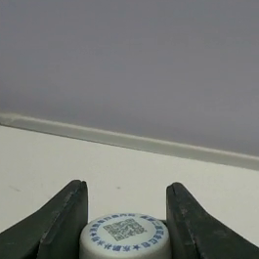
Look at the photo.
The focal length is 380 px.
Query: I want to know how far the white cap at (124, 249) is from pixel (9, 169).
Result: approximately 54.7 cm
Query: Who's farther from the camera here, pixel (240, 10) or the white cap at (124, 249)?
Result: pixel (240, 10)
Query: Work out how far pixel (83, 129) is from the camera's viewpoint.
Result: approximately 71.8 cm
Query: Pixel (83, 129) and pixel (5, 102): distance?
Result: approximately 15.4 cm
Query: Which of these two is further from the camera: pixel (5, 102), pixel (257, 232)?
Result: pixel (5, 102)
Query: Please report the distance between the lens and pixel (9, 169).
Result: approximately 61.9 cm
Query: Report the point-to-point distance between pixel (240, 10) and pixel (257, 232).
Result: approximately 32.6 cm
